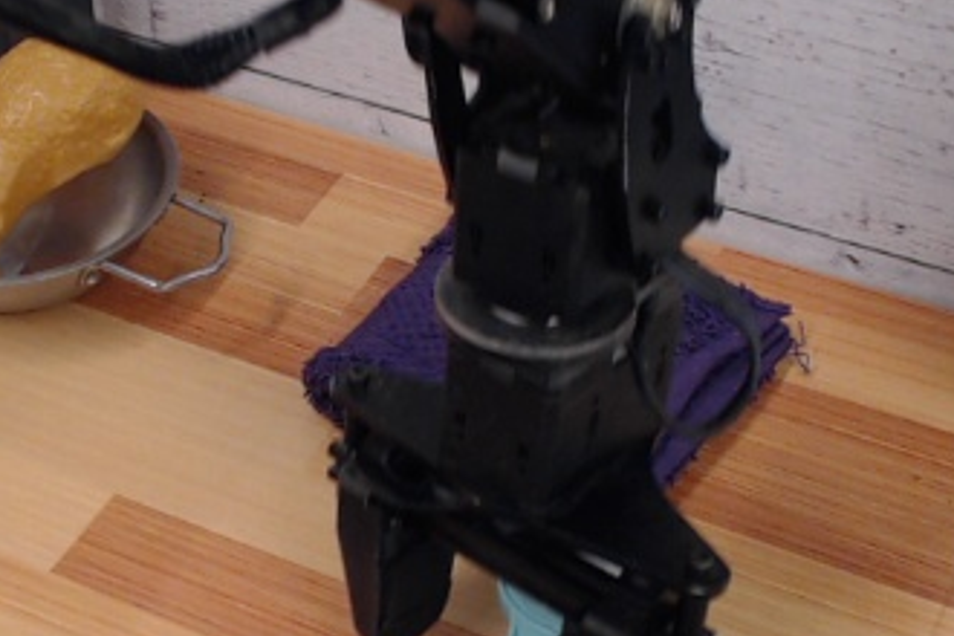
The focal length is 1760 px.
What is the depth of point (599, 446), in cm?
36.7
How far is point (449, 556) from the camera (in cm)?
42.3
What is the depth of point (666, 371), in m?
0.376
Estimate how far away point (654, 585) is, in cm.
36.1
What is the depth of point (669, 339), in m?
0.370
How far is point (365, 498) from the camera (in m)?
0.392
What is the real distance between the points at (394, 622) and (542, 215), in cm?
12.9
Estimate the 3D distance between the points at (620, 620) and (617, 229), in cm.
8.1
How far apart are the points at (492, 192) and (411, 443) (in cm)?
7.3
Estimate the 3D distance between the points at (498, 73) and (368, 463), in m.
0.097
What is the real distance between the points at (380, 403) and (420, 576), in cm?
4.9
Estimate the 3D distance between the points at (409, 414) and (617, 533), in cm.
5.7
